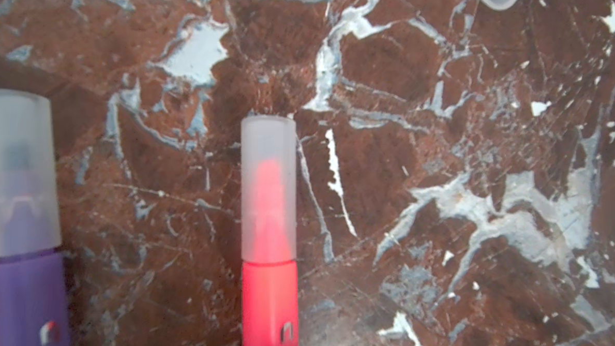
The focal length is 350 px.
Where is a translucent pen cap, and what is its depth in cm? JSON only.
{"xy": [266, 134], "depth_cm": 9.2}
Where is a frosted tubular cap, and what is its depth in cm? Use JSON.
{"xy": [14, 132], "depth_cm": 8.1}
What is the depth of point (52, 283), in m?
0.084
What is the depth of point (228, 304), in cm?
10.0
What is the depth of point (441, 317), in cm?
11.2
